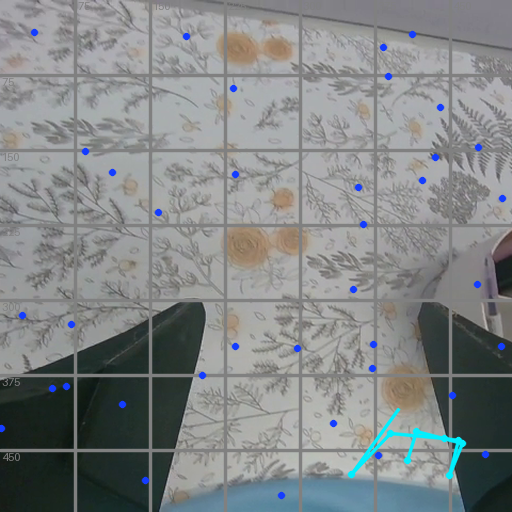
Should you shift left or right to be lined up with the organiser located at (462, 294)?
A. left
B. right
B
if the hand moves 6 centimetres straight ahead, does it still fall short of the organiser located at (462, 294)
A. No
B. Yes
B
